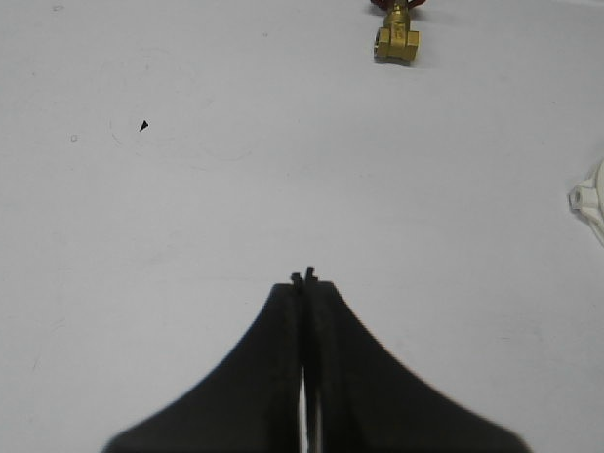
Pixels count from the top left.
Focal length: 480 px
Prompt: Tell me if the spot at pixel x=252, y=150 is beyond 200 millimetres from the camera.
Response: Yes.

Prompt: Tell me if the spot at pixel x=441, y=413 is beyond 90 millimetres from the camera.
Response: No.

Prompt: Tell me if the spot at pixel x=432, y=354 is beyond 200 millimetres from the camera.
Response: Yes.

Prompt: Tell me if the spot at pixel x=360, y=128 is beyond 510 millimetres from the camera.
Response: No.

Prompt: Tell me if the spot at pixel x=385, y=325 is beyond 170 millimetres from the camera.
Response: Yes.

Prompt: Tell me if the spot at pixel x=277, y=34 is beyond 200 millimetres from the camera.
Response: Yes.

